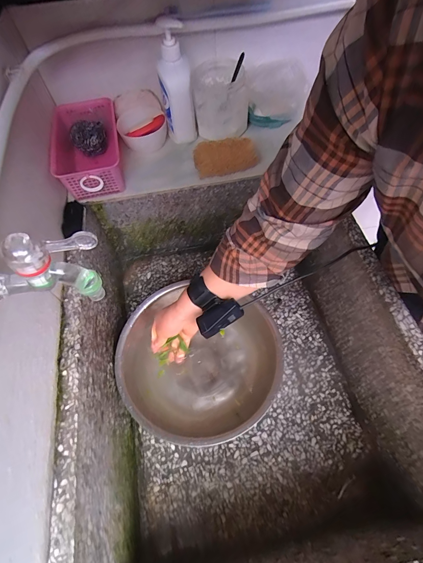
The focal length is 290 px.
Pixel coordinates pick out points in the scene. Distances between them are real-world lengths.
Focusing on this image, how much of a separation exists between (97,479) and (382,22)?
0.52m

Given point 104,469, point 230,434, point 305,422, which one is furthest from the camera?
point 305,422

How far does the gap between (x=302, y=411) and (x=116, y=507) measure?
0.34 meters

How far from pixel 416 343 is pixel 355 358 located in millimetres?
141

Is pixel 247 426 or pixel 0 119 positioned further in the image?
pixel 247 426

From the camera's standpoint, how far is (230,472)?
19.71 inches

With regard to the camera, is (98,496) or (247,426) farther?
(247,426)

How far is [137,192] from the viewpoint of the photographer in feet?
1.75

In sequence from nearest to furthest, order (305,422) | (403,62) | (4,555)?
(403,62)
(4,555)
(305,422)

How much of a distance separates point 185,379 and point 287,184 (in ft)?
1.34

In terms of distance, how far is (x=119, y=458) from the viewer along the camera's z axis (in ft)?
1.48

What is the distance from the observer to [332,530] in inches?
17.65

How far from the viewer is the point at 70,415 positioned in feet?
1.20

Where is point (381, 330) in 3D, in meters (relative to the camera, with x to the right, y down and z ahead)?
(0.259, 0.074, 0.437)

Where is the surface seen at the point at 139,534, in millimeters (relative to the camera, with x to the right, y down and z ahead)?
(-111, 391, 451)

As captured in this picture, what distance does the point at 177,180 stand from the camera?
1.786 feet

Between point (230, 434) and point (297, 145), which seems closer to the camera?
point (297, 145)

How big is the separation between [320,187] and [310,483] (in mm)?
480

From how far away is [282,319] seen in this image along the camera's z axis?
63.4 centimetres

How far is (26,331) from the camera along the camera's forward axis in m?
0.35

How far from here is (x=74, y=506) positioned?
1.054ft

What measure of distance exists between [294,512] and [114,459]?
0.990ft

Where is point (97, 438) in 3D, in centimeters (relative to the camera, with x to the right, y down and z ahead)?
(-15.4, 21.2, 39.6)
